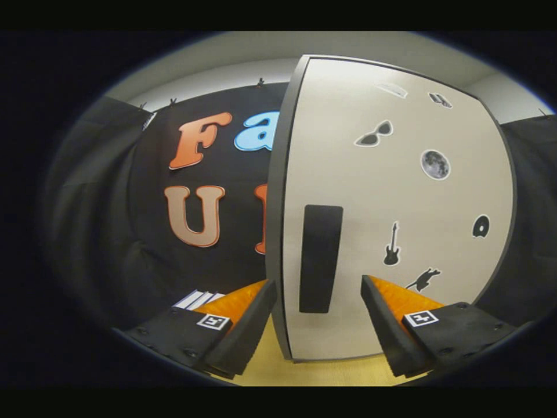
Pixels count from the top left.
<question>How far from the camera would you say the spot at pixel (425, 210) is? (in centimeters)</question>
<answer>Its depth is about 16.3cm.</answer>
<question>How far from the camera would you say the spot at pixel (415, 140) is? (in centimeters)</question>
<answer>Its depth is about 15.7cm.</answer>
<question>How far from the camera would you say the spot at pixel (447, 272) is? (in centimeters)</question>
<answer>Its depth is about 16.5cm.</answer>
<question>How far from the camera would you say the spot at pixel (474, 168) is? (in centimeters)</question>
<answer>Its depth is about 14.3cm.</answer>
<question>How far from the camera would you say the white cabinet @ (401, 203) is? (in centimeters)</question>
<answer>Its depth is about 16.7cm.</answer>
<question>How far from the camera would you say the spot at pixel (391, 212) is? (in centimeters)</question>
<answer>Its depth is about 16.9cm.</answer>
